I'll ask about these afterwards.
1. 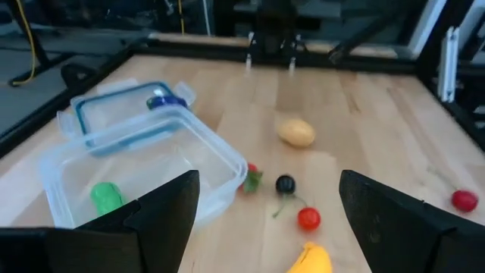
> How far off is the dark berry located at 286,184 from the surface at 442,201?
20.2 cm
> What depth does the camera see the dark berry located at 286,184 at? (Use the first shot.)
29.9 cm
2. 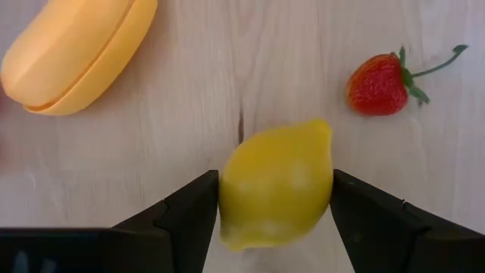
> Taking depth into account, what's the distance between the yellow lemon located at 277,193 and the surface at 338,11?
9.2 cm
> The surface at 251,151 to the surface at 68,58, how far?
8.1 cm
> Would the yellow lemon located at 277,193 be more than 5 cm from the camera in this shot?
yes
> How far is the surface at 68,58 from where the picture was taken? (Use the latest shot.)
9.6 cm
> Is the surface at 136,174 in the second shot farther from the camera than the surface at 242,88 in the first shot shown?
no
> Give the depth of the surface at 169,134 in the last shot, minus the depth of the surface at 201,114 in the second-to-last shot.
-31.9 cm
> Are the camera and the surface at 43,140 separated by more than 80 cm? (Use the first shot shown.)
no
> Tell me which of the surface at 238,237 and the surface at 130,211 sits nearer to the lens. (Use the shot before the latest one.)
the surface at 130,211
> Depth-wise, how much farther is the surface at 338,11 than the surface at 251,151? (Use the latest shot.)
2.2 cm
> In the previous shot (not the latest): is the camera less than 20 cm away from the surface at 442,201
no
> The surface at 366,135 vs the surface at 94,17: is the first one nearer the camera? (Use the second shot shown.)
no
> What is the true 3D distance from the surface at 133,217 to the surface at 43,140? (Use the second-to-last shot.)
41.9 cm
